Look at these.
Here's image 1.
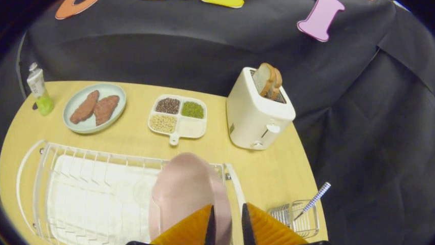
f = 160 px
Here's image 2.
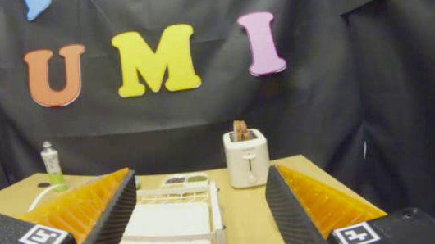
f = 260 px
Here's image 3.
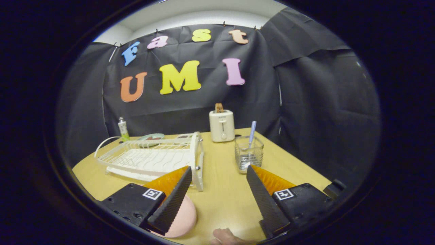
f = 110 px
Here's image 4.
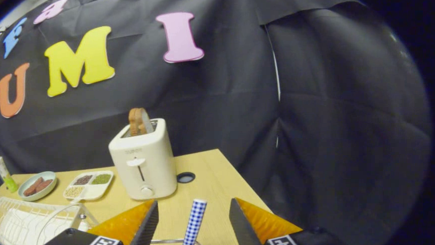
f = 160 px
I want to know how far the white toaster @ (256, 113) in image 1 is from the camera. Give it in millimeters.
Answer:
373 mm
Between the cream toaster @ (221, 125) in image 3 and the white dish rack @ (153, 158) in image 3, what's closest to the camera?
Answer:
the white dish rack
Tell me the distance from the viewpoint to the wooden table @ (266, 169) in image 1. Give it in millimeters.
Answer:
449 mm
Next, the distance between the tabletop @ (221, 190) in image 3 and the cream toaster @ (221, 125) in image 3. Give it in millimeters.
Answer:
365 mm
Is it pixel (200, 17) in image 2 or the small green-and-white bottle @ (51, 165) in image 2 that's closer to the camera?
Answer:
the small green-and-white bottle @ (51, 165) in image 2
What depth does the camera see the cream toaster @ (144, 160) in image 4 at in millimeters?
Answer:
281 mm
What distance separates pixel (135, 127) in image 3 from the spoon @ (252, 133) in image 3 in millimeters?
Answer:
949 mm
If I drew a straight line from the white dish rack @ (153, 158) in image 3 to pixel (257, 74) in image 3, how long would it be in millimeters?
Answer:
1020 mm
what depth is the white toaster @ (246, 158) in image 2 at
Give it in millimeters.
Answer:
753 mm
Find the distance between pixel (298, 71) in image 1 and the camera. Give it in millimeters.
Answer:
623 mm
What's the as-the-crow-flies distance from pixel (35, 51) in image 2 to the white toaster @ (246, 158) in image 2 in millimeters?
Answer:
1027 mm
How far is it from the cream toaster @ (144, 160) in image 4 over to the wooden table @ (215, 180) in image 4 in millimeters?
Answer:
202 mm
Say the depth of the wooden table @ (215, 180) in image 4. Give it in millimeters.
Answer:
398 mm
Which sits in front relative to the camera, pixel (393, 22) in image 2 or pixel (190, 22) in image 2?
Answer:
pixel (393, 22) in image 2
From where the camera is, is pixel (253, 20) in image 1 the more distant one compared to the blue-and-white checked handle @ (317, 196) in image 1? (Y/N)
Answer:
Y
